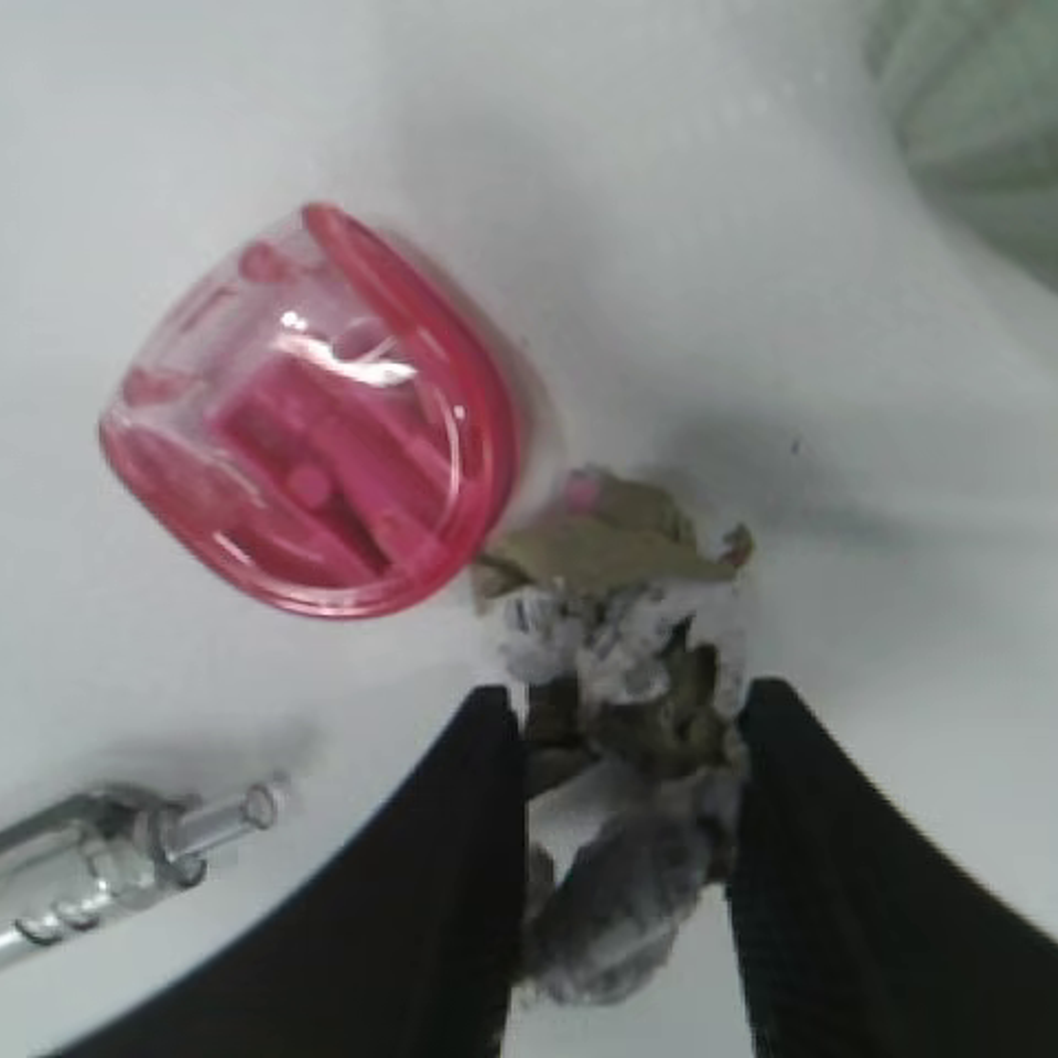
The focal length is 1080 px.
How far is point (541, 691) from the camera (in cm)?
11.4
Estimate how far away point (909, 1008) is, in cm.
6.3
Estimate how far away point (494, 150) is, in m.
0.123
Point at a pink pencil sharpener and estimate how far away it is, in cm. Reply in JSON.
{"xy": [318, 452], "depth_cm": 11.4}
